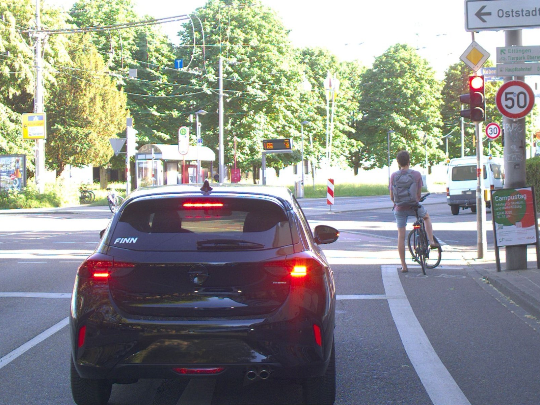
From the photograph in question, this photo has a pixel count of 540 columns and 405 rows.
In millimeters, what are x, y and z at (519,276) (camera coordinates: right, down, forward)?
(3536, 1039, 16385)

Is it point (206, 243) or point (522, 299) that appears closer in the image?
point (206, 243)

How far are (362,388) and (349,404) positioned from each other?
57 cm

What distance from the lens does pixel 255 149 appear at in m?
76.2

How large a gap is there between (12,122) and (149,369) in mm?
55169

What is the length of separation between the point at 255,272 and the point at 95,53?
5830 cm

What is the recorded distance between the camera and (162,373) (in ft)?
22.8

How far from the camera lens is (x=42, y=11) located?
2365 inches

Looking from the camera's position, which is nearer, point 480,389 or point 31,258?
point 480,389

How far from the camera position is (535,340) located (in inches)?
421

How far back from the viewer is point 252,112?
78049 mm

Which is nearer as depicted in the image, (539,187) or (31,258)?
(31,258)

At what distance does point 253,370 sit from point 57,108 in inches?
2269

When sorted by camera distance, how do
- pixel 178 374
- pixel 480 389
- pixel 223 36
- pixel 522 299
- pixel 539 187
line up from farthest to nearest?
pixel 223 36 → pixel 539 187 → pixel 522 299 → pixel 480 389 → pixel 178 374

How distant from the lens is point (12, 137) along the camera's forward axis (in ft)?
196

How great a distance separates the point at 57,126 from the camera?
54.8 m

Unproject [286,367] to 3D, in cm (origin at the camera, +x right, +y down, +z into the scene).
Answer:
(10, 98, 693)

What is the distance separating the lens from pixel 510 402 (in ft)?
25.9

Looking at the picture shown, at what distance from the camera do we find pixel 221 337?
6.89 metres

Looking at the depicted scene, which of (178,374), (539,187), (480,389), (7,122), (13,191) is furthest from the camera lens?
(7,122)

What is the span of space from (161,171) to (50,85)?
7.31 m

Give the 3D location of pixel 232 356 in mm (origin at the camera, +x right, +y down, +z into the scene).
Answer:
(-226, 911, 6891)

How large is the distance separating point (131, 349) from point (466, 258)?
14.9m
